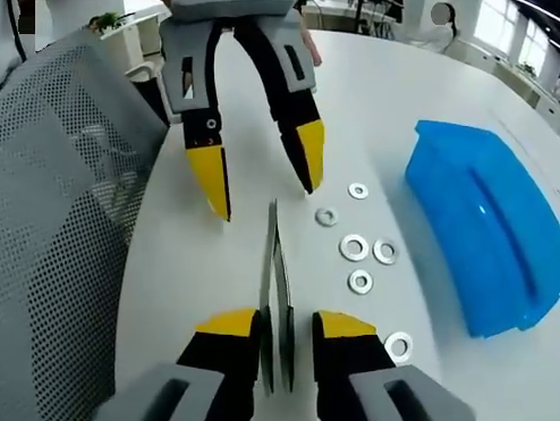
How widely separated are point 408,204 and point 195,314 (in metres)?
0.173

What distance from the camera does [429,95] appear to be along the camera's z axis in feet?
1.037

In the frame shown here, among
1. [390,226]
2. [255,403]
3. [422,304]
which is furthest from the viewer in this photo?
[390,226]

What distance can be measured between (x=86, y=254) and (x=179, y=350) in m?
0.119

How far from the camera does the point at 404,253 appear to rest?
149 mm

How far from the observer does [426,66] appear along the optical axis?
1.449 ft

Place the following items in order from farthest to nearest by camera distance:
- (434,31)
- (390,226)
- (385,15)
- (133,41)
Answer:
(133,41) > (385,15) > (434,31) > (390,226)

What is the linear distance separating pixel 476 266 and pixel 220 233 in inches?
6.69

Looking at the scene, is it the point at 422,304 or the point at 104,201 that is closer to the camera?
the point at 422,304

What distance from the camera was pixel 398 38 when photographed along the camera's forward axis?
183.2 cm

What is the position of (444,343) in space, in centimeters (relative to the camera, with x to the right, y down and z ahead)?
(10.3, 8.6, 10.8)

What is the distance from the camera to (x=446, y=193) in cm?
13.8

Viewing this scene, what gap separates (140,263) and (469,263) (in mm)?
219

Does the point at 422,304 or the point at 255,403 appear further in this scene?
the point at 422,304

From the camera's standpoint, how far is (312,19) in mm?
1728

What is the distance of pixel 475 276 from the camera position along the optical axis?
0.110 metres

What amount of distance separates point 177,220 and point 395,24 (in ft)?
8.984

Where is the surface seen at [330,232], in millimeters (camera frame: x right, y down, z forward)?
(34, 15, 160)

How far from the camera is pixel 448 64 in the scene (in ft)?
1.714

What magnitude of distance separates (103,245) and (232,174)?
13.6 centimetres

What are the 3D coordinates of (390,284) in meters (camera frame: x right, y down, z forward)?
(0.070, 0.047, 0.136)

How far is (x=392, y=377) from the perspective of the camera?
0.052 meters

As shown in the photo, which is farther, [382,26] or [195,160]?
[382,26]
